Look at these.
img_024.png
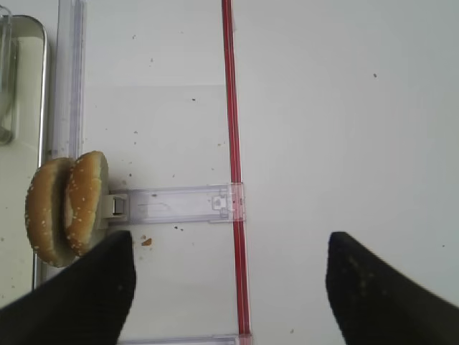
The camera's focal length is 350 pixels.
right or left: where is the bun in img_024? left
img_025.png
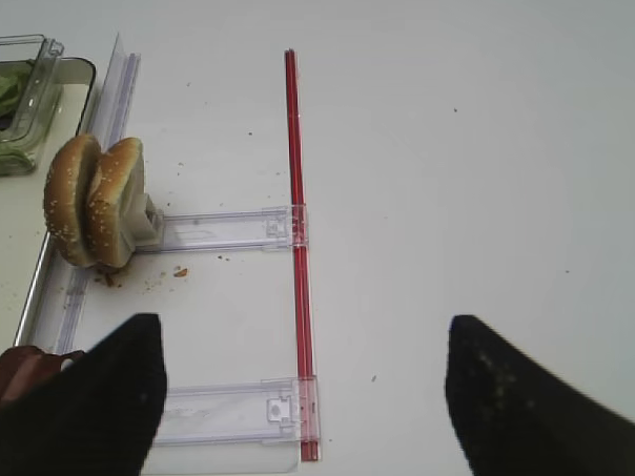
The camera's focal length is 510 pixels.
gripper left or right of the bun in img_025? right
